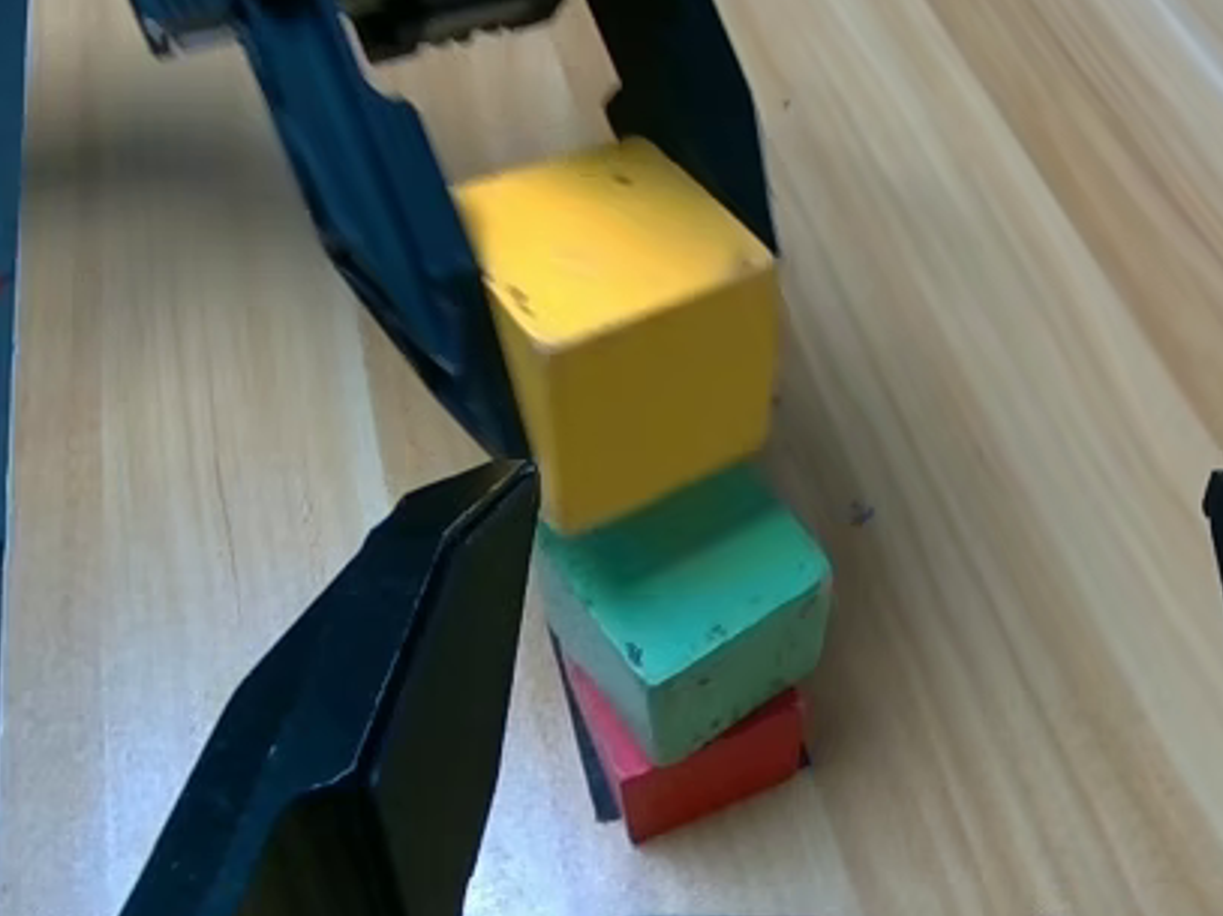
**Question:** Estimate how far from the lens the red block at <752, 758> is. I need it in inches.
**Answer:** approximately 9.9 in

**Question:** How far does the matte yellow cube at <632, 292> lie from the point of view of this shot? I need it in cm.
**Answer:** approximately 17.5 cm

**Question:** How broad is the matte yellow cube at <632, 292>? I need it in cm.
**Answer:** approximately 4.4 cm

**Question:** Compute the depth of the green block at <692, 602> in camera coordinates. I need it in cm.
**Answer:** approximately 21.3 cm

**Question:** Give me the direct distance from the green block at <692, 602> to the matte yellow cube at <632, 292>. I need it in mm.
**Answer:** approximately 64 mm

